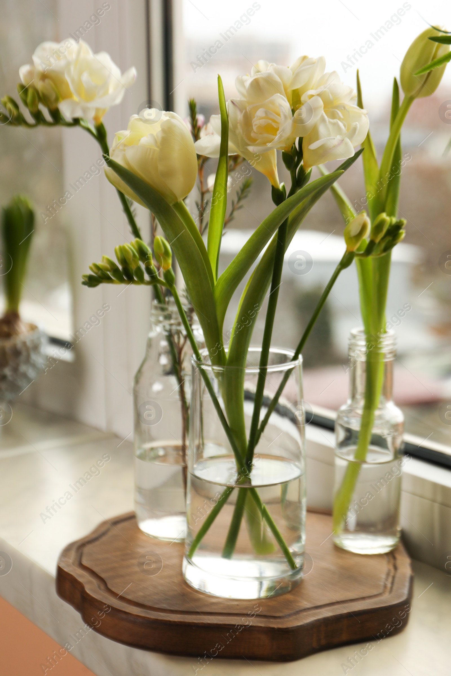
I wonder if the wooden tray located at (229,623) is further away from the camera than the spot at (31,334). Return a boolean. False
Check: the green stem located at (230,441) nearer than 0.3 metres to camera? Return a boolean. False
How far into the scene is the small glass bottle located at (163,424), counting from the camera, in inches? 35.4 inches.
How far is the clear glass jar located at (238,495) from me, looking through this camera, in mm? The depth is 742 millimetres.
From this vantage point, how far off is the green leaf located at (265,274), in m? I'd estimate 0.712 metres.
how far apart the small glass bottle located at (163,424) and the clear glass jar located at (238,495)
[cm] I'd say 17.5 centimetres.
